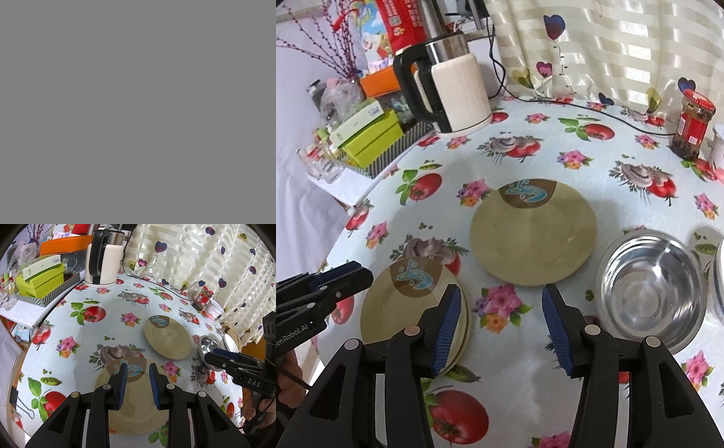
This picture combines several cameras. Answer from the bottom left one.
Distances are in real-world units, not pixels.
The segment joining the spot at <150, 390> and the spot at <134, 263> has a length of 54.6 cm.
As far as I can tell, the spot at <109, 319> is 27.6 cm from the camera.
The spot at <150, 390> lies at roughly 19.1 cm from the camera.
